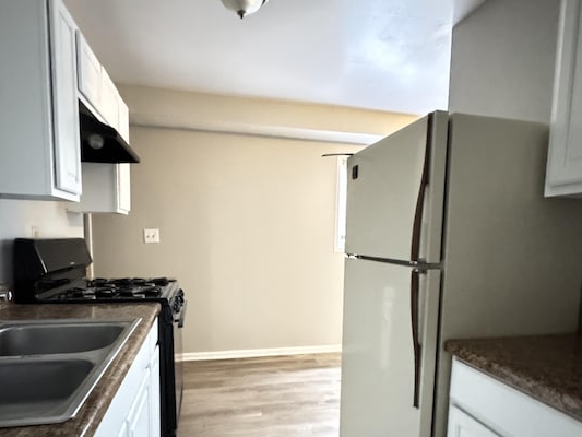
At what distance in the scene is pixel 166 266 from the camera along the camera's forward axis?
115 inches

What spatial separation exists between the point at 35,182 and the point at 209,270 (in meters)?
2.01

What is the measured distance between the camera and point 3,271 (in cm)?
147

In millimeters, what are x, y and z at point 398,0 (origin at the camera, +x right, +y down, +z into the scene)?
(521, -1059, 1462)

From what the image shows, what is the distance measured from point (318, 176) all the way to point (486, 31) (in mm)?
1883

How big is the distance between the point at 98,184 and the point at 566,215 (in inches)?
97.7

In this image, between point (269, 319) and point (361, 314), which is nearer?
point (361, 314)

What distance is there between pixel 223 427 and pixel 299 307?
1.40m

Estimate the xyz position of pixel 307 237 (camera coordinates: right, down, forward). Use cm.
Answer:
(17, 20, 321)

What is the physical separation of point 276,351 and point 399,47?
9.47 feet

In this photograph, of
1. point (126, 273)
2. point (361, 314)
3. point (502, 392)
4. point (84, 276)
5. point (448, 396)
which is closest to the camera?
point (502, 392)

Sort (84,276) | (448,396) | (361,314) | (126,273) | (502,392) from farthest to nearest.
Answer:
1. (126,273)
2. (84,276)
3. (361,314)
4. (448,396)
5. (502,392)

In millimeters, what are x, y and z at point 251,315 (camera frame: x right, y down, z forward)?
(-403, 993, 3107)

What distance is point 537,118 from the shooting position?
132cm

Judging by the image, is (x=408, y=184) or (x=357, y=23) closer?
(x=408, y=184)

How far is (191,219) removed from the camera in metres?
2.97

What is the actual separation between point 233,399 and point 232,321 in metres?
0.83

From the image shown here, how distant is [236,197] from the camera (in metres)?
3.05

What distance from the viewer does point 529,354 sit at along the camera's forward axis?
94cm

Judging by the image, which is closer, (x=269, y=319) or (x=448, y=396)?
(x=448, y=396)

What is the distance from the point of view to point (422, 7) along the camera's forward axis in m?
1.52

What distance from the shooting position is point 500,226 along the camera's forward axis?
107 cm

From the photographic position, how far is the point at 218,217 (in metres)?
3.02
